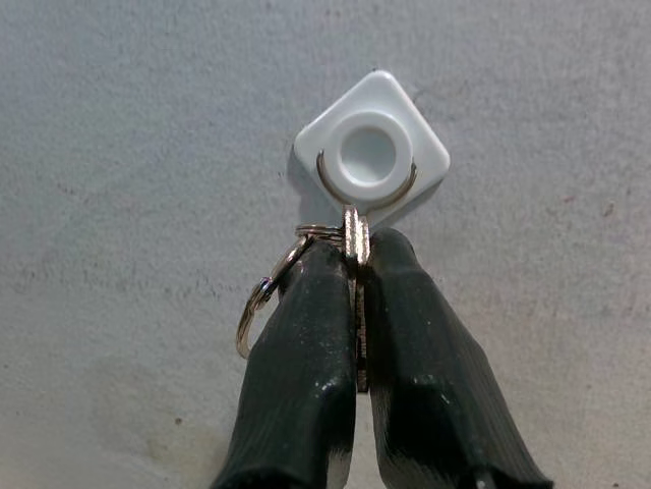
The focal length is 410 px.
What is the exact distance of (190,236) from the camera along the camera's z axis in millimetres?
162

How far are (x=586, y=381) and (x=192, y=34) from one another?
18.2 centimetres

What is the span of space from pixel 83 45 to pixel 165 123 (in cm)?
4.0

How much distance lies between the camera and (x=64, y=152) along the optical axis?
161 millimetres

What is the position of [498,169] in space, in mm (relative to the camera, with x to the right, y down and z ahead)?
(55, -22, 129)

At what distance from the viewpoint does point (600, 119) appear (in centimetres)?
11.9

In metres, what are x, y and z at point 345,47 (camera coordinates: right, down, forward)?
(0.006, -0.060, 0.129)

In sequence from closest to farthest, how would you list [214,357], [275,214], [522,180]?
[522,180] < [275,214] < [214,357]

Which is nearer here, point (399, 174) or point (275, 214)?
point (399, 174)

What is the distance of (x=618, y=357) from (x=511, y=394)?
3.8 cm

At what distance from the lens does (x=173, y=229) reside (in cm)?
16.3

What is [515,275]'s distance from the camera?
0.453 feet

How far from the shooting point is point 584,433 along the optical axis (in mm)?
151

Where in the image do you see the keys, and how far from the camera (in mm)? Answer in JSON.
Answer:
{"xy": [353, 243], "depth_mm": 109}

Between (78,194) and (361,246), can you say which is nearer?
(361,246)

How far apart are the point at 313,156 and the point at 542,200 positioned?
74 mm

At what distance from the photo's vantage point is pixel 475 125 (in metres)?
0.13

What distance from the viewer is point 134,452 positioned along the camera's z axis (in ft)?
0.66
